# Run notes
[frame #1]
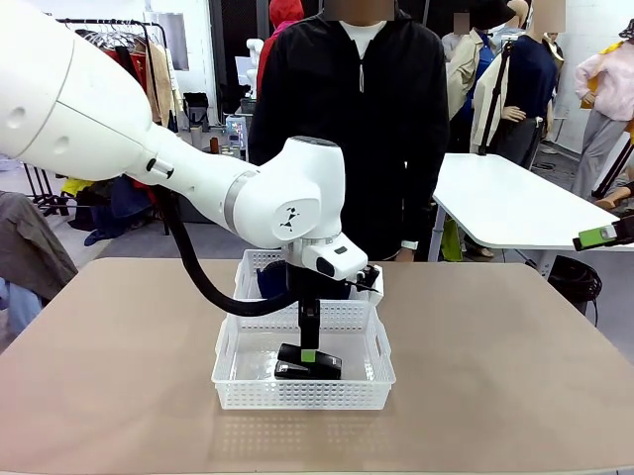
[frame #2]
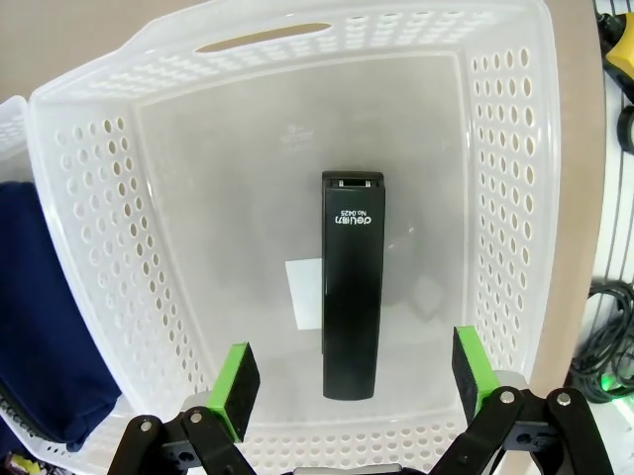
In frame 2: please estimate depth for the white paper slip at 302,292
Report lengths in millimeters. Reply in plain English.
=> Close to 221mm.
